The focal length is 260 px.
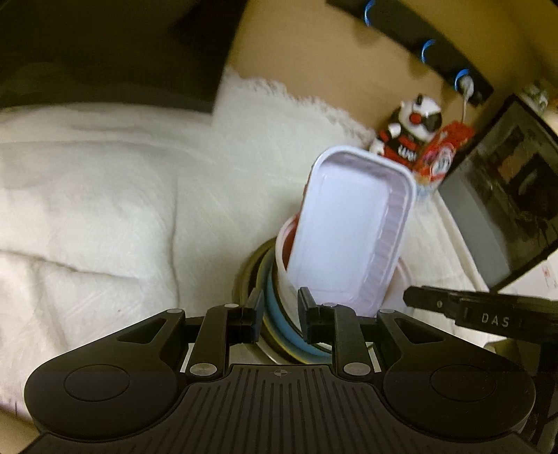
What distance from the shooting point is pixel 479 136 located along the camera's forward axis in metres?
0.52

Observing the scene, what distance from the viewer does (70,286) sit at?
0.726 feet

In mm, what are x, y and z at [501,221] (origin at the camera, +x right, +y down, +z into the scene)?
(537, -21, 468)

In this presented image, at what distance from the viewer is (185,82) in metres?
0.32

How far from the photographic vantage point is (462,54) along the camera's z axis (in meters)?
0.38

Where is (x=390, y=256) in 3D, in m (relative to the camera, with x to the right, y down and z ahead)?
(0.117, 0.028, 0.262)

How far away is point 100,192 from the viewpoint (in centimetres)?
27.8

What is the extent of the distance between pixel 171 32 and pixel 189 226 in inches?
10.58

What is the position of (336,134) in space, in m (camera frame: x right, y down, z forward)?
(0.124, -0.211, 0.545)

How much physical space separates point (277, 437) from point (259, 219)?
1.184 ft

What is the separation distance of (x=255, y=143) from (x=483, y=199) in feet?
1.90

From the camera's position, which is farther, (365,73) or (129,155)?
(365,73)

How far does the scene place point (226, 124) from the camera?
1.384 feet

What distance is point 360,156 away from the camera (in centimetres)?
22.7

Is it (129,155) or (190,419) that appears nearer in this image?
(190,419)

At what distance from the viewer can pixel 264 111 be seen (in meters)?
0.46

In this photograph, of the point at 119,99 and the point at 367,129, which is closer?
the point at 119,99

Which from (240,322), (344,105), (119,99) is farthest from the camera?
(344,105)

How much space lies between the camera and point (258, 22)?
14.15 inches

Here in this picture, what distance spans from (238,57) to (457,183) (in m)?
0.63

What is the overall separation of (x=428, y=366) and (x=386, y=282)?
8.54 inches

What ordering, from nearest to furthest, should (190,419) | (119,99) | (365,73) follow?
(190,419) < (119,99) < (365,73)

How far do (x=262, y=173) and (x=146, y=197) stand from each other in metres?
0.21
